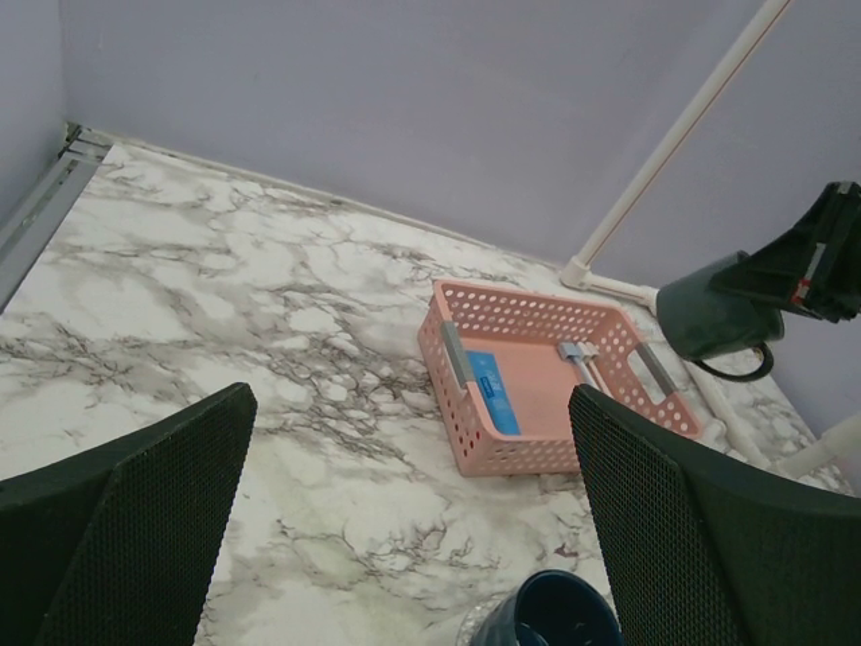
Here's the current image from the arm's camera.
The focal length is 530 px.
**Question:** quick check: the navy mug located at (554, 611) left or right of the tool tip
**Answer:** right

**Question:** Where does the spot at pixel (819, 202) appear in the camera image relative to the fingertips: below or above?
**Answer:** above

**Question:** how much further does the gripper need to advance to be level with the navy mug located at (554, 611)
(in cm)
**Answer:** 1

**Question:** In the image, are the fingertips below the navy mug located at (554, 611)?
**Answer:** no

